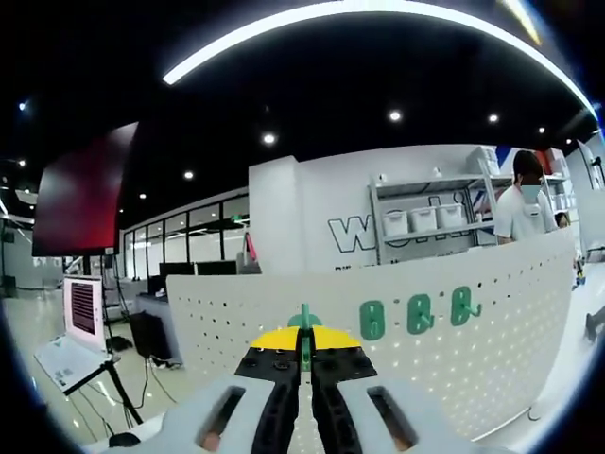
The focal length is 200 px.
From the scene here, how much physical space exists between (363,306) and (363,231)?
2.415 metres

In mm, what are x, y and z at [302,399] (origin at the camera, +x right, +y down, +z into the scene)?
(-5, 216, 194)

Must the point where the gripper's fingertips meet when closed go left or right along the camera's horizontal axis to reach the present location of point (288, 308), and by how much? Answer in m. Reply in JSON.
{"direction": "left", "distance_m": 0.030}

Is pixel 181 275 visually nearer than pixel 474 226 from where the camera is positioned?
Yes

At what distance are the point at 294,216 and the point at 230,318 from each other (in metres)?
2.328

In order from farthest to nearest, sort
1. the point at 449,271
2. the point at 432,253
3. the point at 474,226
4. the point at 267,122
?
1. the point at 267,122
2. the point at 432,253
3. the point at 474,226
4. the point at 449,271

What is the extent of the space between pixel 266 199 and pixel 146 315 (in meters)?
2.206

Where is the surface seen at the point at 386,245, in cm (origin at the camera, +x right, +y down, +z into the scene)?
(101.1, 14.6, 236.8)

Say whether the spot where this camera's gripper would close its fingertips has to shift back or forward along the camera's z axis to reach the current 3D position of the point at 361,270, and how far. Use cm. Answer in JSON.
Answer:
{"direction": "forward", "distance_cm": 6.3}

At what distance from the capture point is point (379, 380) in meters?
0.053

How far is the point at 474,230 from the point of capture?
78.77 inches

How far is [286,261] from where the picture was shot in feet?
8.176

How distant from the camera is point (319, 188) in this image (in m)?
2.740

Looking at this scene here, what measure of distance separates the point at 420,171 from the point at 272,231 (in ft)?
7.232

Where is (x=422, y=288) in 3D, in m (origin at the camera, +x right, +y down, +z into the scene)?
(0.117, 0.055, 0.172)

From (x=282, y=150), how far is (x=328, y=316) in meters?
3.116

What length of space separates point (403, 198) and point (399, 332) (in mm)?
2569

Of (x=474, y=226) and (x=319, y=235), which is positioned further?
(x=319, y=235)

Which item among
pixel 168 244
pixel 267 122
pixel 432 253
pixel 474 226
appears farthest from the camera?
pixel 168 244

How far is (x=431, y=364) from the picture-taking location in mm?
156

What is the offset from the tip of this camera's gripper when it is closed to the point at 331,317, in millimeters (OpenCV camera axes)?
(16, 32, 68)

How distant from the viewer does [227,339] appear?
9.11 inches

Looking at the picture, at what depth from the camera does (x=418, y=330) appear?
6.60 inches

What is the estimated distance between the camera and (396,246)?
2325 mm

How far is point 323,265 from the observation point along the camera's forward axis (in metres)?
2.607

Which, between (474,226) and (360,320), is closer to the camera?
(360,320)

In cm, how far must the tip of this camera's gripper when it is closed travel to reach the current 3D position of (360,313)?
7.9
